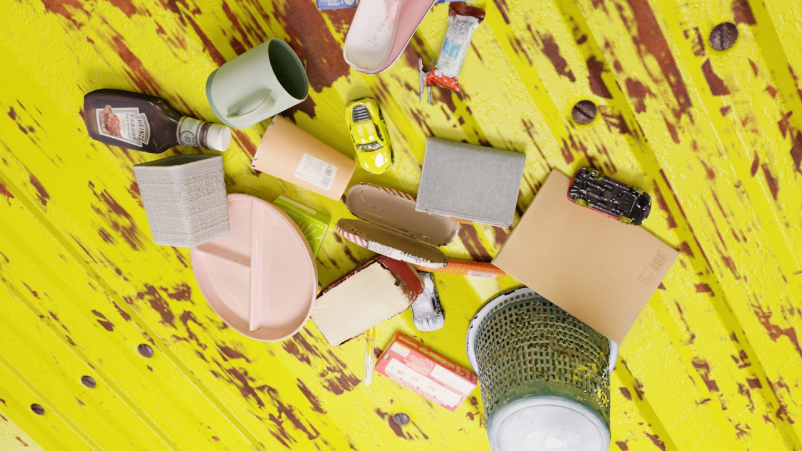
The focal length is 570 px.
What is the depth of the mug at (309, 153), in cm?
76.4
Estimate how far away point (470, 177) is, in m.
0.738
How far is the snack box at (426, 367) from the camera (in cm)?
92.7
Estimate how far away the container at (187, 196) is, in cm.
79.1
